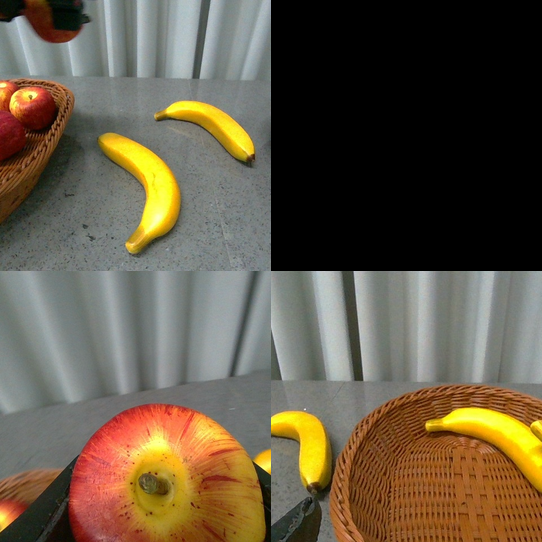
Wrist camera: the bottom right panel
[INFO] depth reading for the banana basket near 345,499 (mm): 239
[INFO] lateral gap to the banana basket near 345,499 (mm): 59 to the left
